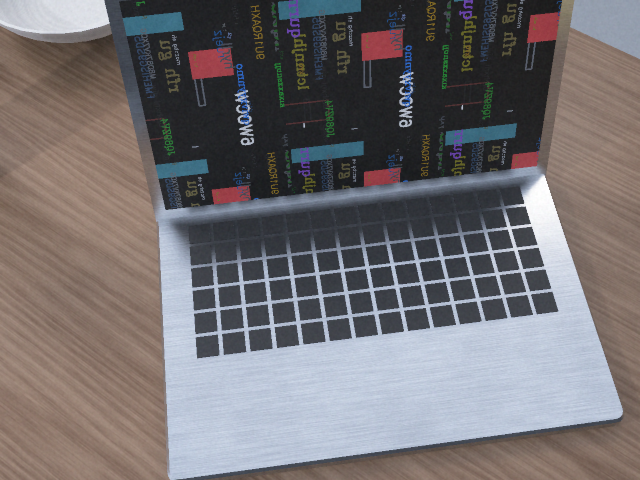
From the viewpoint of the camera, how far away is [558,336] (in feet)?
1.977

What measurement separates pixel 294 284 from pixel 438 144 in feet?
0.503

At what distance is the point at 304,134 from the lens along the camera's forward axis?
2.037 ft

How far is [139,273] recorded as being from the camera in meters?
0.646

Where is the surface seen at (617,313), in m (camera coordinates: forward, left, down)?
(0.625, -0.221, 0.055)

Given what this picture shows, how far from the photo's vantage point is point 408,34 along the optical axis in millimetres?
577

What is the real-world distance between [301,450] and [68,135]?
342 millimetres

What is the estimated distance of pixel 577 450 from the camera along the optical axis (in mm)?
572

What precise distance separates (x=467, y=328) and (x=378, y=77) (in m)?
0.191

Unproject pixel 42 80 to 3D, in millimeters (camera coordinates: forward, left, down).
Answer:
(747, 246, -142)

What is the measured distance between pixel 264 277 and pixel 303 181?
0.267 feet

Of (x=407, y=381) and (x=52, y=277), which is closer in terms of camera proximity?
(x=407, y=381)

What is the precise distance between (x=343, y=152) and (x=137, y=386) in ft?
0.750

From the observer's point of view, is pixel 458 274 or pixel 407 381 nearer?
pixel 407 381

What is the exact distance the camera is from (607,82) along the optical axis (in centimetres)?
74.0

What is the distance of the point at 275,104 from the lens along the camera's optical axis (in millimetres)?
601

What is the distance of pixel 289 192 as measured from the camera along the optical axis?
65.5cm

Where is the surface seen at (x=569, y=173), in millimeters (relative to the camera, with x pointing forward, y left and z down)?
(690, -205, -55)

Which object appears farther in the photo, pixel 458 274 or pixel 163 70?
pixel 458 274

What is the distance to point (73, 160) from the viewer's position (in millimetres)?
702

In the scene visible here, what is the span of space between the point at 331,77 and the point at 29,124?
0.947ft
